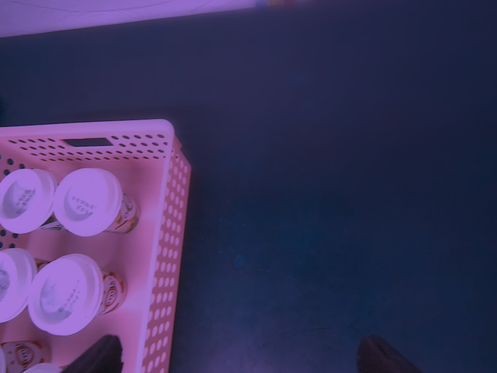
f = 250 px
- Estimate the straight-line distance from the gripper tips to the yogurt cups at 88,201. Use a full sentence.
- The straight-line distance between the gripper tips and the yogurt cups at 88,201 is 25.1 centimetres.
